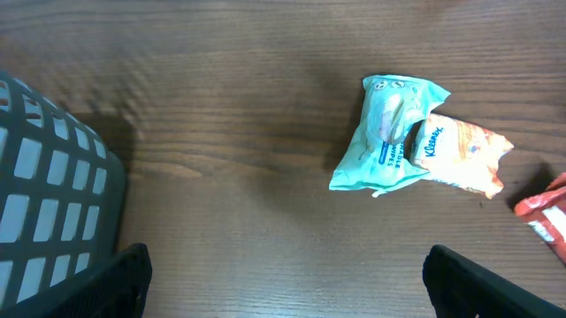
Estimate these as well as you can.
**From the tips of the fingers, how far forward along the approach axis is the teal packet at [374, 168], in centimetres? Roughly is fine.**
13 cm.

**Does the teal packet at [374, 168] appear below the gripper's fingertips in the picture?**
No.

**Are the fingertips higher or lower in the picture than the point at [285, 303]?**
Higher.

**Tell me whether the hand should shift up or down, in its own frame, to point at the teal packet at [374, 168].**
Down.

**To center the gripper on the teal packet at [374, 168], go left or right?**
Right.

